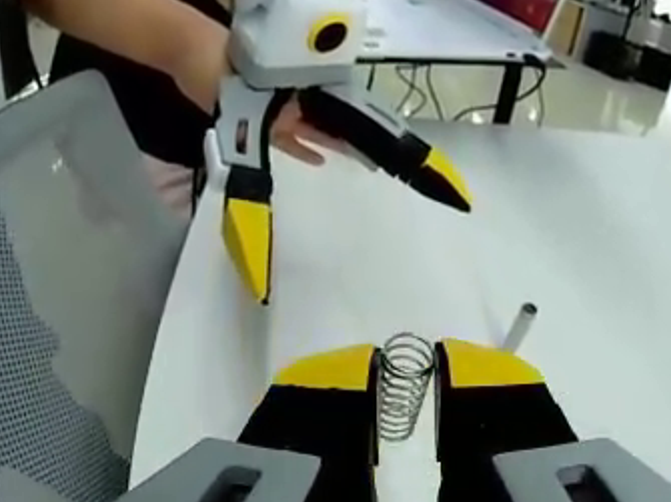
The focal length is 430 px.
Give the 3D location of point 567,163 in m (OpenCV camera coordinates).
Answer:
(0.342, -0.120, 0.550)

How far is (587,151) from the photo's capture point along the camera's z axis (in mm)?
589

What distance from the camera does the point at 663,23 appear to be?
3.499m

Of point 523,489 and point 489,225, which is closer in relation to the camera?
point 523,489

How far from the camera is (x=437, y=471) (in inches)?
9.13

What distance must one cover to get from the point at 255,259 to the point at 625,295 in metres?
0.352

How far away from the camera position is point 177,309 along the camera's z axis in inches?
12.49

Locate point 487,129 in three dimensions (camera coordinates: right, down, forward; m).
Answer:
(0.242, -0.190, 0.623)

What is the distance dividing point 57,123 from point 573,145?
27.59 inches

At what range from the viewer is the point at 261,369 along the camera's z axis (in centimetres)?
28.6

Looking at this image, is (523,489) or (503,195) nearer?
(523,489)

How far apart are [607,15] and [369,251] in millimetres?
5152

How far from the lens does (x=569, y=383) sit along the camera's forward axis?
0.907ft

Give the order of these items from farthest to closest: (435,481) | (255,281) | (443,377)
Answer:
(435,481)
(255,281)
(443,377)

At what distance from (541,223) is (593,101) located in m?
3.654

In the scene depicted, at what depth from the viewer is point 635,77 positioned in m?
3.714

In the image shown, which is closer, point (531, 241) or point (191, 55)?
point (191, 55)

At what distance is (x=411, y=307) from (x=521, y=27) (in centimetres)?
40.6

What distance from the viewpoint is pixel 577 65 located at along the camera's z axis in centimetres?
395.6

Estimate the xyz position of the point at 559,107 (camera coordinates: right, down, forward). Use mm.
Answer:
(1793, -1107, 2914)

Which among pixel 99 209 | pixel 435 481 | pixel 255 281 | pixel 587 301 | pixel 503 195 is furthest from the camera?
pixel 503 195

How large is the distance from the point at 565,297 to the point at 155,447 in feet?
1.142

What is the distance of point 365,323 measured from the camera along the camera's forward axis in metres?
0.323
